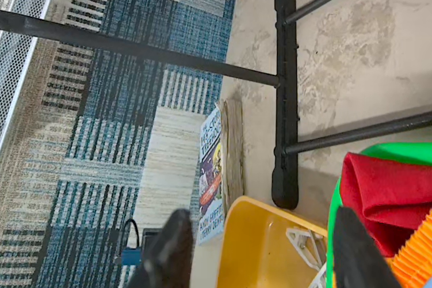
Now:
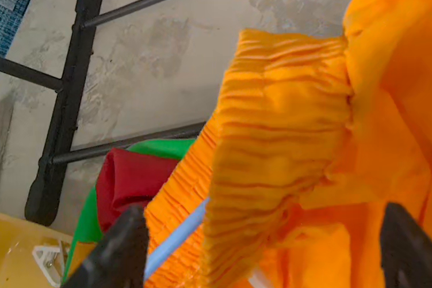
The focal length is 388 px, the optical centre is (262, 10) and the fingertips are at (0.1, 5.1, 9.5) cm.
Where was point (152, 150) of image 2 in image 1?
[391, 154]
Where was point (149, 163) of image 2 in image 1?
[392, 169]
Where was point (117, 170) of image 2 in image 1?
[359, 176]
